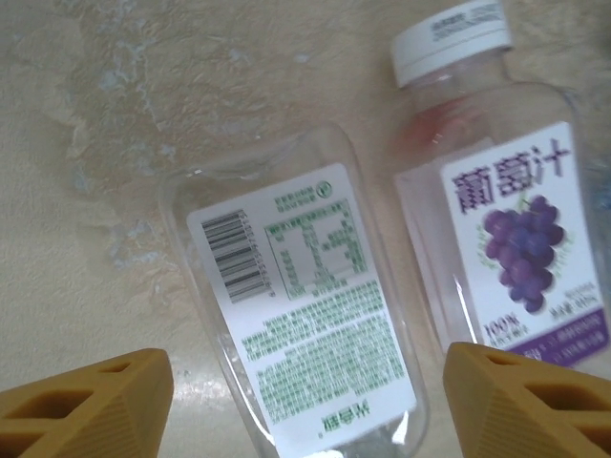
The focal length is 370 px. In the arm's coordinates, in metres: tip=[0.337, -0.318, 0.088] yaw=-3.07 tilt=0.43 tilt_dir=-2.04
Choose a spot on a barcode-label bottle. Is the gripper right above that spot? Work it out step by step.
Barcode-label bottle: at (297, 316)
Going straight down, the gripper lands at: (284, 323)
Offset right in the image ≈ 0.004 m
Offset up in the image ≈ 0.002 m
Image right, in the arm's axes = (cos(yaw), sin(yaw)) = (cos(-3.07), sin(-3.07)) = (-0.997, -0.072)
Image up, in the arm's axes = (-sin(yaw), cos(yaw)) = (0.072, -0.997)
Move = offset right · image right + offset up · image up = 0.004 · (-0.997, -0.072) + 0.002 · (0.072, -0.997) = (-0.004, -0.002) m
Target = tip + move = (0.337, -0.318) + (-0.004, -0.002) = (0.333, -0.320) m
Distance to move = √((-0.004)² + (-0.002)²) = 0.004 m
Lined up (within 0.02 m)? 0.004 < 0.02, so yes
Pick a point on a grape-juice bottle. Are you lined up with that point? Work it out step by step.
Grape-juice bottle: at (506, 239)
Going straight down, the gripper lands at: (284, 323)
Offset right in the image ≈ 0.081 m
Offset up in the image ≈ 0.025 m
Image right, in the arm's axes = (cos(yaw), sin(yaw)) = (cos(-3.07), sin(-3.07)) = (-0.997, -0.072)
Image up, in the arm's axes = (-sin(yaw), cos(yaw)) = (0.072, -0.997)
Move = offset right · image right + offset up · image up = 0.081 · (-0.997, -0.072) + 0.025 · (0.072, -0.997) = (-0.079, -0.031) m
Target = tip + move = (0.337, -0.318) + (-0.079, -0.031) = (0.258, -0.349) m
Distance to move = √((-0.079)² + (-0.031)²) = 0.085 m
Lined up (within 0.02 m)? 0.085 ≥ 0.02, so no
